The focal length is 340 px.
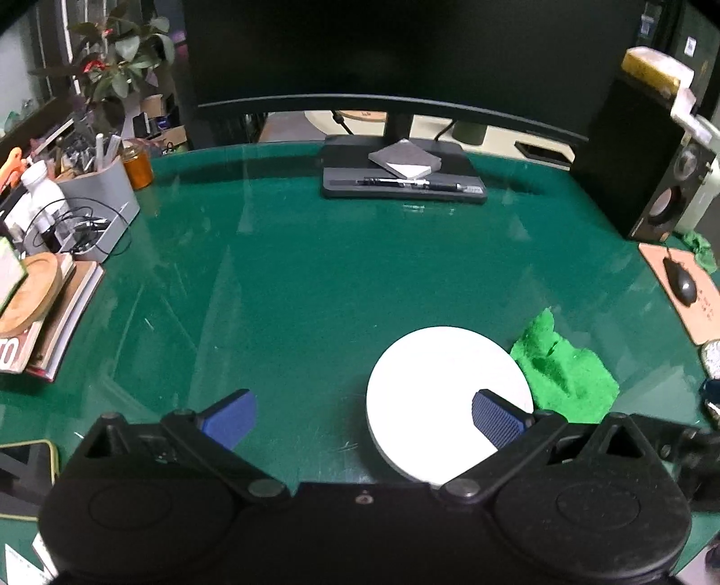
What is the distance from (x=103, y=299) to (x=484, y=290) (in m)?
0.410

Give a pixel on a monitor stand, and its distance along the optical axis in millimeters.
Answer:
[345,161], 428 millimeters

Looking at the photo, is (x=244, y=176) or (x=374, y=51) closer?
(x=374, y=51)

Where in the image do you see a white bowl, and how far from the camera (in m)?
(443,396), 0.198 m

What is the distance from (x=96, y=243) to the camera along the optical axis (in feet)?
0.960

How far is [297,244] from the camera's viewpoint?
13.55 inches

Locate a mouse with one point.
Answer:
(681, 281)

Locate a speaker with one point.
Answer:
(643, 166)

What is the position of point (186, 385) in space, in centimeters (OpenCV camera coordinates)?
(-14.7, 6.1, 24.2)

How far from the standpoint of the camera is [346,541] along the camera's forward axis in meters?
0.046

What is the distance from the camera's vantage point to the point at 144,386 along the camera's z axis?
0.774 feet

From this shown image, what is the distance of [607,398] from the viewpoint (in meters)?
0.241

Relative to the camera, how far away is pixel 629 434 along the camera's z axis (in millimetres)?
67

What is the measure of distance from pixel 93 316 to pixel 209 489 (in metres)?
0.338

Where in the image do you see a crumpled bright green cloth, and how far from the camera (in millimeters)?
[562,373], 256 millimeters

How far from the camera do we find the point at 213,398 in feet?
0.785

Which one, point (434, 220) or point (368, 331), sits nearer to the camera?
point (368, 331)

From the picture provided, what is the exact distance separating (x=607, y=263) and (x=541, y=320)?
239mm

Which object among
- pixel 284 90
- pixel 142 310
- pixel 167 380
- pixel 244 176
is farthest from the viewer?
pixel 244 176

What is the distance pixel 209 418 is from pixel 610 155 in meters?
0.643

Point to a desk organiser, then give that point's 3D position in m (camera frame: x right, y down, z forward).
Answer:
(96, 211), at (-0.343, -0.127, 0.310)

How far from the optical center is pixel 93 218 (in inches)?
11.71

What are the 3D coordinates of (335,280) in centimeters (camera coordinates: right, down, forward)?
(-2.9, -2.9, 31.9)
